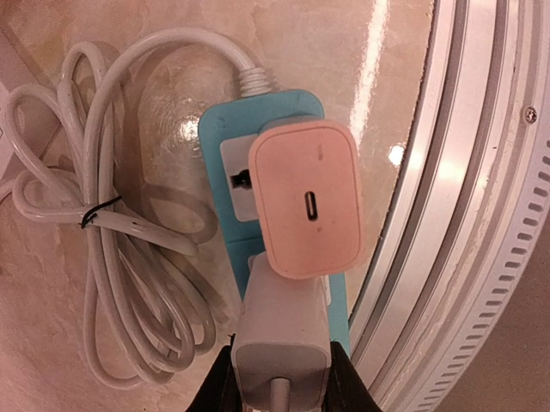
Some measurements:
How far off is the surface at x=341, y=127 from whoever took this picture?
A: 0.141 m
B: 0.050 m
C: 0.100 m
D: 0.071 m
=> D
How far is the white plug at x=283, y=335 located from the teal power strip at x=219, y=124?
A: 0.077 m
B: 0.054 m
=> A
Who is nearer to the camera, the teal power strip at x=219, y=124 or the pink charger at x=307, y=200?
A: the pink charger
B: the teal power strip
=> A
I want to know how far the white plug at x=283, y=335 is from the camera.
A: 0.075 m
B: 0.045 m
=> A
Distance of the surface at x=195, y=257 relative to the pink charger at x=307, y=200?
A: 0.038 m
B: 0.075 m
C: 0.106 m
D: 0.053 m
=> C
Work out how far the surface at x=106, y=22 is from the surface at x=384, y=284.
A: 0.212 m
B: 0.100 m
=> A
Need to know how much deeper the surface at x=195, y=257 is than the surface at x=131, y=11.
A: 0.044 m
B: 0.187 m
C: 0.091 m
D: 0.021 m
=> A
